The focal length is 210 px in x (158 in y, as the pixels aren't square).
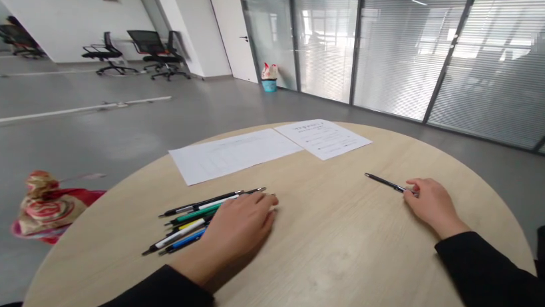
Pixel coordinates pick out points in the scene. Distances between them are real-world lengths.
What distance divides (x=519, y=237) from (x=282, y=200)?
0.471 metres

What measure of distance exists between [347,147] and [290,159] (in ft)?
0.596

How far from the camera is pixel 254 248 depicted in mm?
370

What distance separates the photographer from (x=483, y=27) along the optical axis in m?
4.565

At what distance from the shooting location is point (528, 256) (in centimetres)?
25.0

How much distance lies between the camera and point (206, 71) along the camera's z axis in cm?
559.9

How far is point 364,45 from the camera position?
2.359 meters

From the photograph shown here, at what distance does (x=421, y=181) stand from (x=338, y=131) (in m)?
0.409

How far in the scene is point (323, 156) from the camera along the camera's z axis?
608 millimetres

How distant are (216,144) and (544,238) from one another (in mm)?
1002

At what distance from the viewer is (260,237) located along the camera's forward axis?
377 millimetres

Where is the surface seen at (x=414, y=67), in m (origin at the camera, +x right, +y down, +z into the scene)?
(3.347, -2.833, 4.252)

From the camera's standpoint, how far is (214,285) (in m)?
0.340

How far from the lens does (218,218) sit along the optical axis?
1.261 feet

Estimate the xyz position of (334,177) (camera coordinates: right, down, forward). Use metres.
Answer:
(0.151, 0.081, 0.516)

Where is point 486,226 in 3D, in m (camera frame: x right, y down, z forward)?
(0.402, 0.194, 0.313)

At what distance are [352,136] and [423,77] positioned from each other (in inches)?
180.57
